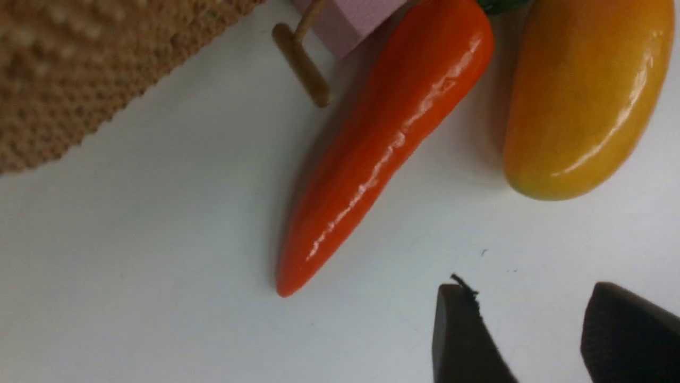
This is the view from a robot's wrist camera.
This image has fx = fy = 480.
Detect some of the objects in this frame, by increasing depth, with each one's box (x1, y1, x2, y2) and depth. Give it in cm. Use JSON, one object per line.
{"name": "brown woven basket", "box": [0, 0, 264, 174], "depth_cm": 13.2}
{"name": "brown wooden toggle", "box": [272, 0, 332, 108], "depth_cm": 18.2}
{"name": "red carrot", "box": [277, 0, 494, 297], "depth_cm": 19.9}
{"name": "pink block", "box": [293, 0, 406, 59], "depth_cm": 20.3}
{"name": "yellow mango", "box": [504, 0, 675, 200], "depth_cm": 20.3}

